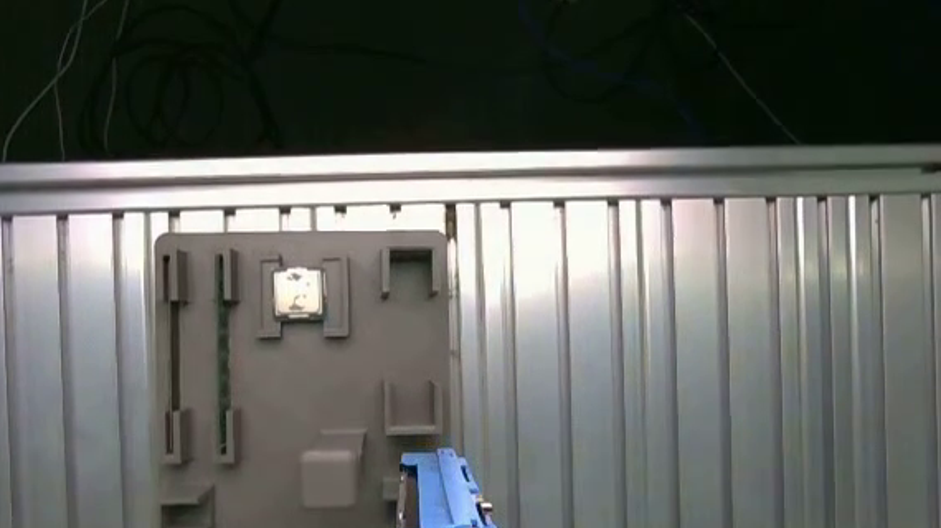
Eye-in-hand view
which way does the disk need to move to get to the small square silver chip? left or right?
Left.
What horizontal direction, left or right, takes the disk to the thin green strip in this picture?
Left.
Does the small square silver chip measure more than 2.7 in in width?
No.
